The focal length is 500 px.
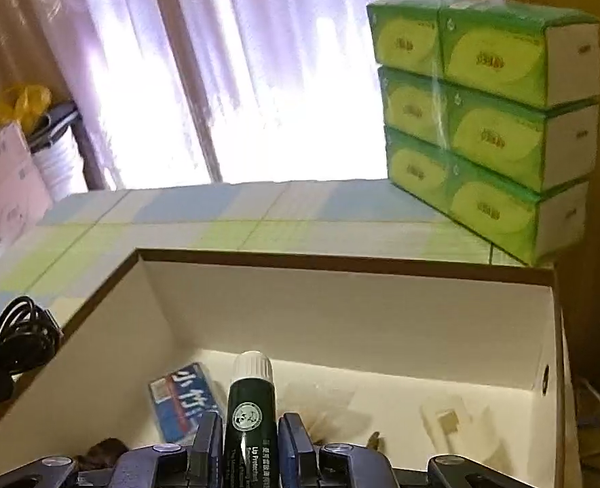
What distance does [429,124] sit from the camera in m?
0.558

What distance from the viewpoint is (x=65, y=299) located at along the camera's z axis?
59.8cm

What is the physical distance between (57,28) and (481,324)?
5.891 feet

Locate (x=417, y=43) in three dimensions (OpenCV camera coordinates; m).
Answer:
(0.130, -0.220, 0.516)

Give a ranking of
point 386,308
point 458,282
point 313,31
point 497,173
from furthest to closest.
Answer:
point 313,31 → point 497,173 → point 386,308 → point 458,282

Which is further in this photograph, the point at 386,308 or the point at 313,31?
the point at 313,31

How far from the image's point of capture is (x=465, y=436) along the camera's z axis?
0.314 m

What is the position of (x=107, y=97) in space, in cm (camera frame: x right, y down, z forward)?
(-67.2, -54.0, 167.8)

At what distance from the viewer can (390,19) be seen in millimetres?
537

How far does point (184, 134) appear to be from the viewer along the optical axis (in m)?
1.680

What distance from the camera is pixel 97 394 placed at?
1.242 ft

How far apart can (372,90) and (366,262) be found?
4.079 feet

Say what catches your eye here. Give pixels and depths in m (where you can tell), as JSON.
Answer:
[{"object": "box", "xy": [341, 269], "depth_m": 0.365}, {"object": "cable", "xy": [8, 337]}, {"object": "white cap", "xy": [253, 366], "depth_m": 0.150}]

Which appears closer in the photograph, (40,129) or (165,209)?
(165,209)

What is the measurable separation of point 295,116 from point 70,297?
1140 millimetres

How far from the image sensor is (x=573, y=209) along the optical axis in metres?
0.473

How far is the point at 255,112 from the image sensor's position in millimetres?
1611

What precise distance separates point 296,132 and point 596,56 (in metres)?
1.273
